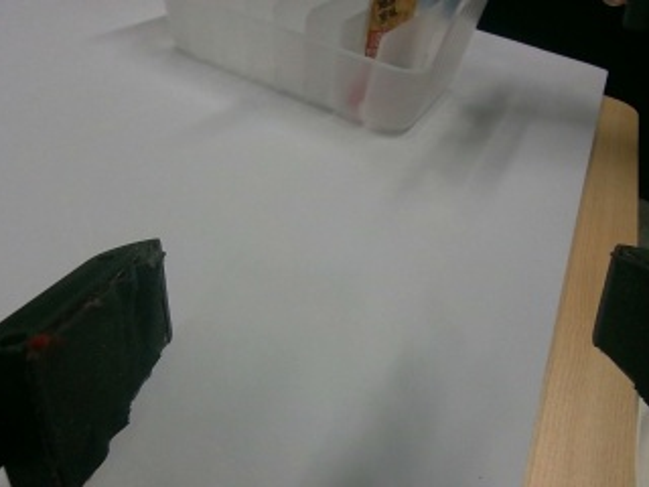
### Compute the depth of the container at (357, 61) in camera coordinates. In metres, please. Roughly is fine.
0.28 metres.

### Compute the depth of pixel (433, 110) in camera coordinates. In metres, please. Roughly is fine.
0.35 metres.

### Compute the depth of pixel (355, 262) in camera coordinates. In metres, please. Roughly is fine.
0.22 metres.

### Compute the depth of pixel (528, 145) in camera coordinates. In metres, please. Roughly is fine.
0.33 metres.

### Compute the depth of pixel (303, 242) in camera coordinates. In metres, please. Roughly is fine.
0.23 metres.

